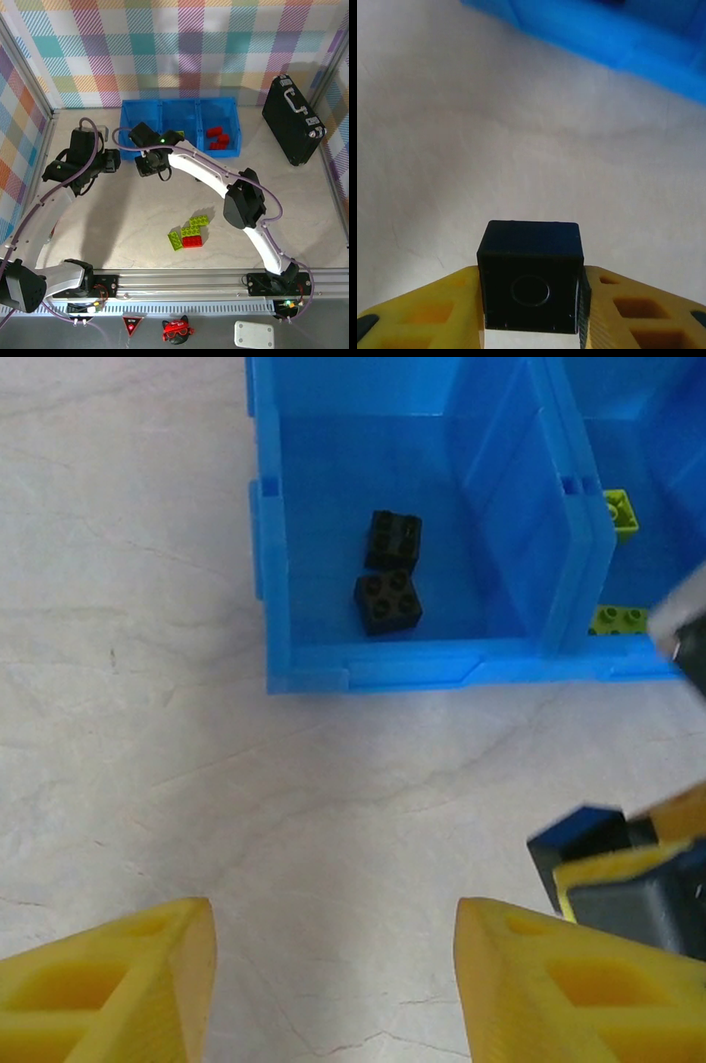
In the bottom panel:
* **tool tip to the blue containers at (370, 669):** 216 mm.
